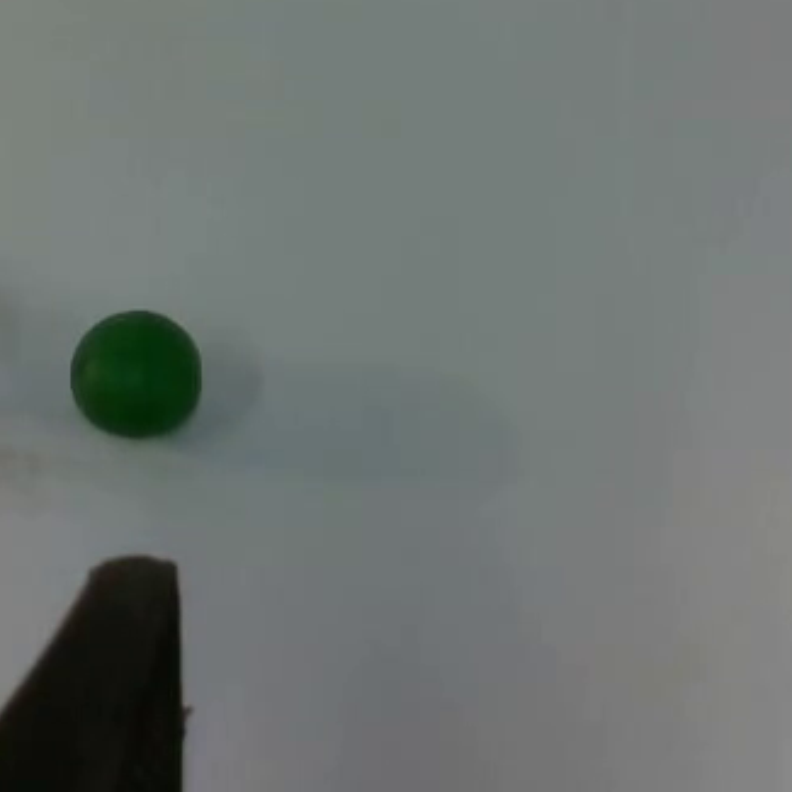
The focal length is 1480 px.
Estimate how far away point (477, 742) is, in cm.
45.7
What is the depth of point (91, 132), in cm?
59.7
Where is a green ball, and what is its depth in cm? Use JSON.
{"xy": [134, 363], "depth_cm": 49.1}
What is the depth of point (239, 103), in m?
0.609
